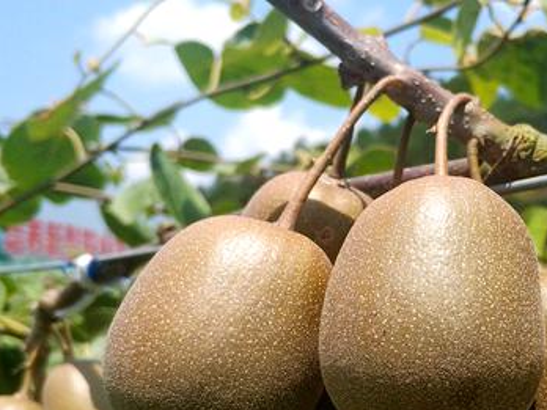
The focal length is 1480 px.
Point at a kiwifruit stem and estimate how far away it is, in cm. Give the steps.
Location: (329, 151)
Edge pixels: (279, 225), (392, 74)
Size in the image = √((392 - 279)² + (225 - 74)²) = 189 px
True size ≈ 4.8 cm
Depth = focal length × true size / size in the image = 1480 × 4.8 / 189 = 37.6 cm
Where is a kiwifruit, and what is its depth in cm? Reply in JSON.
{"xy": [436, 319], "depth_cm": 33.8}
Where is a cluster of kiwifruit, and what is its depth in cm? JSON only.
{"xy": [389, 344], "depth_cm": 33.9}
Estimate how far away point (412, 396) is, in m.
0.338
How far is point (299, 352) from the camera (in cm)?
36.3
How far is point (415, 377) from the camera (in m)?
0.336
